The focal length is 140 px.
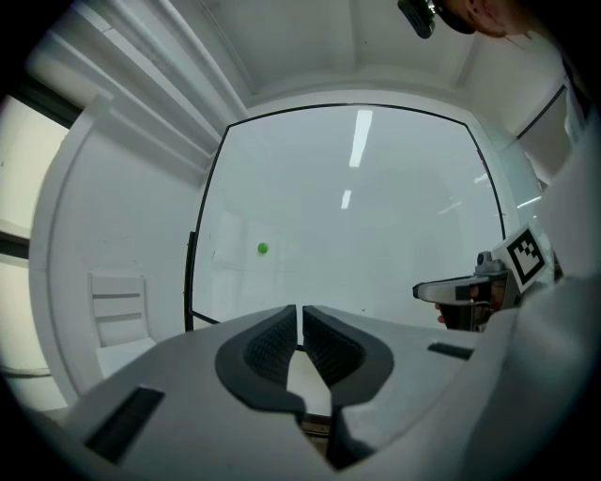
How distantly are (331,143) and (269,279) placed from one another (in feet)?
1.653

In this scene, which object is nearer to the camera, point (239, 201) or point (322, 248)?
point (322, 248)

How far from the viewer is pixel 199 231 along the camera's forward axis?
0.506 metres

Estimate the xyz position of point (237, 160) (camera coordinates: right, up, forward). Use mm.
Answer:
(-260, 321, 526)

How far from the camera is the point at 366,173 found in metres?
0.398

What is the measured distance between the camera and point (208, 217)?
50.6cm

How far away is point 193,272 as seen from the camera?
1.578 ft

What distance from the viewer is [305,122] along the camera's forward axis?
1.600ft

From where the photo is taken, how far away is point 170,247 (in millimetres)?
830

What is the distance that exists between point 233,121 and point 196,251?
0.977 m

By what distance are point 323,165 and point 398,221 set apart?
288mm

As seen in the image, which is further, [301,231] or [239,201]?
[239,201]

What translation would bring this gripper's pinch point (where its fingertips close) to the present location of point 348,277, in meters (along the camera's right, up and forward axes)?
(0.125, -0.057, 0.251)

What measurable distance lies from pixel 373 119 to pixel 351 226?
46.1 cm

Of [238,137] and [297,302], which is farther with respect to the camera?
[238,137]

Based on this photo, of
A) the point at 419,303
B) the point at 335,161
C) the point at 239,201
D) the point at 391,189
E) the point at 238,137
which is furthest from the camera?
the point at 238,137

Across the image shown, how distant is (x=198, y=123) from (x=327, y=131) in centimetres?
107.1

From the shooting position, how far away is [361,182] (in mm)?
397

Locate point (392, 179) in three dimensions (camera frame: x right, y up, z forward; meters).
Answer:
(0.287, 0.176, 0.377)

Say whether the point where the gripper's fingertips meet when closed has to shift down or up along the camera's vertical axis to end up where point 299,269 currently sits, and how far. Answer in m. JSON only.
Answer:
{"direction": "down", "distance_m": 0.039}

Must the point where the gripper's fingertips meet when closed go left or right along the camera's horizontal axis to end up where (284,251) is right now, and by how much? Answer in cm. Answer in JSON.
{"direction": "left", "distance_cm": 5.2}

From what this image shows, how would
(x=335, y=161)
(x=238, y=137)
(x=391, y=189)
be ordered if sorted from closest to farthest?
(x=391, y=189)
(x=335, y=161)
(x=238, y=137)

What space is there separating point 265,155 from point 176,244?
96.2 centimetres

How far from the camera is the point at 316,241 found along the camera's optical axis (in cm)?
39.6

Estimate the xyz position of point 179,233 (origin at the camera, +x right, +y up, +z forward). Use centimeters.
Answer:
(-91.8, 2.5, 90.5)

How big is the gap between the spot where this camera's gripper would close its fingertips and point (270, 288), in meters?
0.323

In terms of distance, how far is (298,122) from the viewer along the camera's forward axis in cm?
49.6
